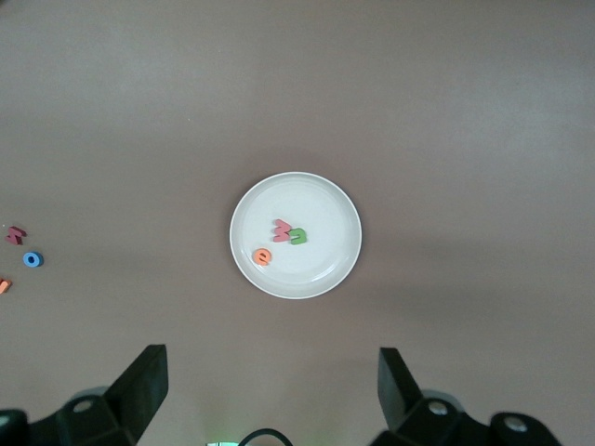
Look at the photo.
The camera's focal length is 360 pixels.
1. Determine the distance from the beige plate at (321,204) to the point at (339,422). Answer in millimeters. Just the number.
400
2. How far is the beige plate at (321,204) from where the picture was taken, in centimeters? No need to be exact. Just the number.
55
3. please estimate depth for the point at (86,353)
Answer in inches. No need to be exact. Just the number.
24
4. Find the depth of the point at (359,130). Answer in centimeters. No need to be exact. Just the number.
53
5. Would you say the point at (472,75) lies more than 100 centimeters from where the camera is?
nope
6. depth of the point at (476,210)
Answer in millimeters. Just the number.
558
